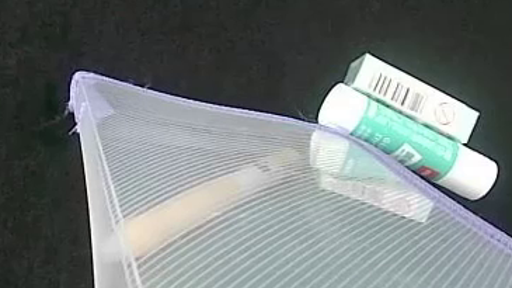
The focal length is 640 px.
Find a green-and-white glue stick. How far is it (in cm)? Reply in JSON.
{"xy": [403, 141], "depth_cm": 29.1}
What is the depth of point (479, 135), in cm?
29.5
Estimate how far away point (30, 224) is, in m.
0.259
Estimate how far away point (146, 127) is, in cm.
25.0
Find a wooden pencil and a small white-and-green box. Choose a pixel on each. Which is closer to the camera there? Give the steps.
Wooden pencil: at (192, 212), depth ≈ 21.5 cm
Small white-and-green box: at (415, 99), depth ≈ 29.1 cm
Comparison: 21.5 < 29.1
Closer: wooden pencil
